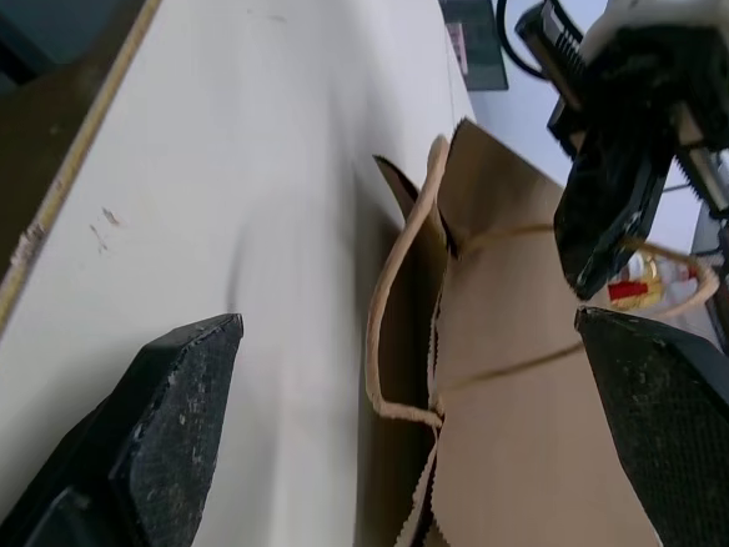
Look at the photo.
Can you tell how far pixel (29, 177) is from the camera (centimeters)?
Approximately 9.0 cm.

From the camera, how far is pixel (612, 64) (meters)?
The camera is 0.191 m from pixel (612, 64).

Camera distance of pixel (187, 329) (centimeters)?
Maybe 8.5 cm.

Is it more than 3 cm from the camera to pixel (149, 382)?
Yes.

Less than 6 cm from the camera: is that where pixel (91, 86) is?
No.

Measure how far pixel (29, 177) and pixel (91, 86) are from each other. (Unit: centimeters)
2.6 cm

